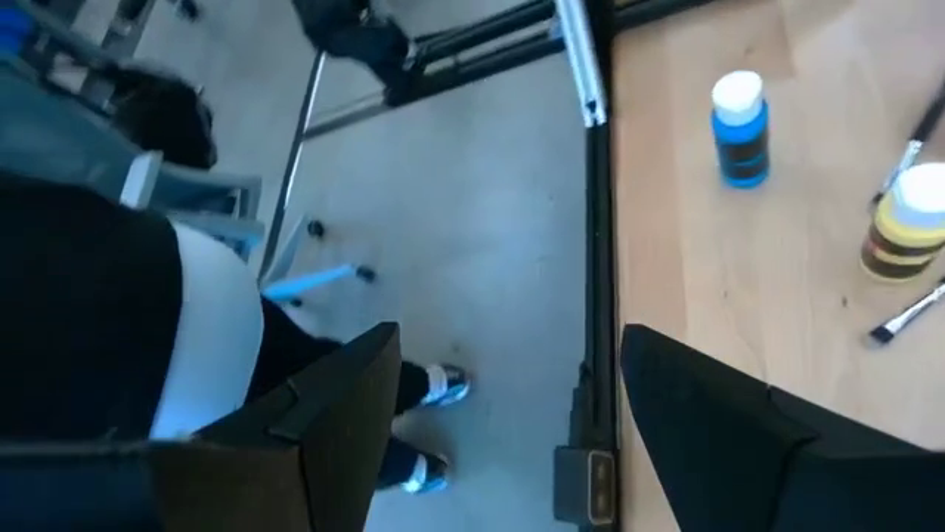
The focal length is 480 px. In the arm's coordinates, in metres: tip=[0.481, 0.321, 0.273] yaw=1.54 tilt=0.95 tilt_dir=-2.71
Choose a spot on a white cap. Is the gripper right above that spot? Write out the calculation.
White cap: pixel (740, 87)
Going straight down, the gripper lands at: (705, 443)
Offset right in the image: about 0.074 m
Offset up in the image: about 0.194 m
Image right, in the arm's axes = (cos(yaw), sin(yaw)) = (cos(1.54), sin(1.54)) = (0.031, 1.000)
Image up, in the arm's axes = (-sin(yaw), cos(yaw)) = (-1.000, 0.031)
Move = offset right * image right + offset up * image up = 0.074 * (0.031, 1.000) + 0.194 * (-1.000, 0.031) = (-0.192, 0.080) m
Goal = tip + move = (0.481, 0.321) + (-0.192, 0.080) = (0.289, 0.401) m
Distance to move = sqrt((-0.192)^2 + 0.080^2) = 0.208 m
Lined up (within 0.02 m)? 0.208 >= 0.02, so no
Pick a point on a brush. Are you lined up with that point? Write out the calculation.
Brush: pixel (883, 333)
Going straight down, the gripper lands at: (705, 443)
Offset right in the image: about 0.114 m
Offset up in the image: about 0.058 m
Image right, in the arm's axes = (cos(yaw), sin(yaw)) = (cos(1.54), sin(1.54)) = (0.031, 1.000)
Image up, in the arm's axes = (-sin(yaw), cos(yaw)) = (-1.000, 0.031)
Move = offset right * image right + offset up * image up = 0.114 * (0.031, 1.000) + 0.058 * (-1.000, 0.031) = (-0.054, 0.116) m
Goal = tip + move = (0.481, 0.321) + (-0.054, 0.116) = (0.427, 0.437) m
Distance to move = sqrt((-0.054)^2 + 0.116^2) = 0.128 m
Lined up (within 0.02 m)? 0.128 >= 0.02, so no
